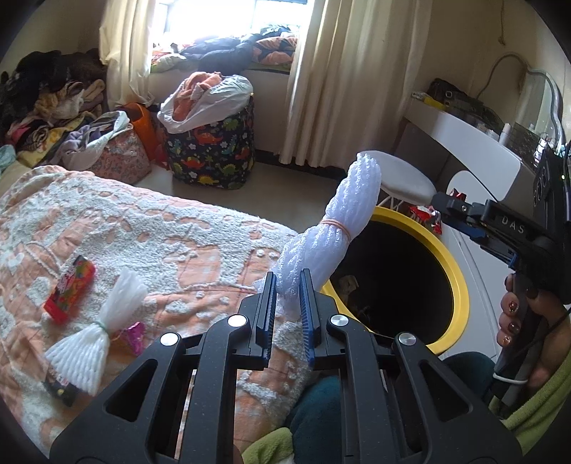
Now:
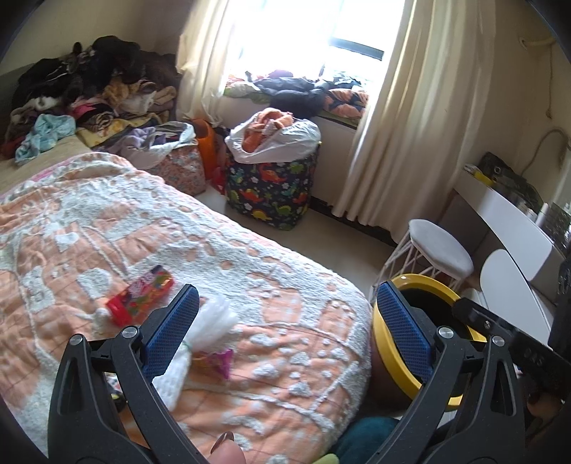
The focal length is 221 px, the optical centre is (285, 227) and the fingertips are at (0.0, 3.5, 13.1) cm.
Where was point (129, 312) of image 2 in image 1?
[60, 308]
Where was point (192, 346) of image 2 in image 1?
[107, 326]
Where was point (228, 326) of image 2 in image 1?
[137, 299]
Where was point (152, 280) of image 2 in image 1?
[74, 271]
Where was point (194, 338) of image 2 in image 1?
[106, 318]
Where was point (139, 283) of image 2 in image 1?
[64, 278]
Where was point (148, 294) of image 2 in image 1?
[72, 286]
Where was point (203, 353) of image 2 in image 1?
[119, 332]
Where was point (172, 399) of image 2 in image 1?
[92, 383]
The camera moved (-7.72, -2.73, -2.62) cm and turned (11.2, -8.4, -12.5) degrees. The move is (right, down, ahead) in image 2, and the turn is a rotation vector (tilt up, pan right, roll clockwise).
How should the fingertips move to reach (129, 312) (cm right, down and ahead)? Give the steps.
Match in image 1: (60, 308)
Lens distortion: too large to triangulate
Depth by eye ≈ 17.6 cm
Right of the camera ≈ -16.4 cm
Down from the camera ≈ 9.0 cm
From the fingertips = (right, down, depth) - fingertips = (-16.4, 9.0, 17.6) - (0.0, 3.5, 13.1) = (-16.4, 5.5, 4.5) cm
Would closing now pinch that exact spot? no
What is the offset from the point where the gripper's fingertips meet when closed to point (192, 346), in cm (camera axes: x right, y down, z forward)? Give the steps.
Match in image 1: (107, 326)
Lens distortion: too large to triangulate
Depth by eye ≈ 17.1 cm
Right of the camera ≈ -8.6 cm
Down from the camera ≈ 11.1 cm
From the fingertips = (right, down, depth) - fingertips = (-8.6, 11.1, 17.1) - (0.0, 3.5, 13.1) = (-8.6, 7.6, 4.0) cm
Would closing now pinch that exact spot? no
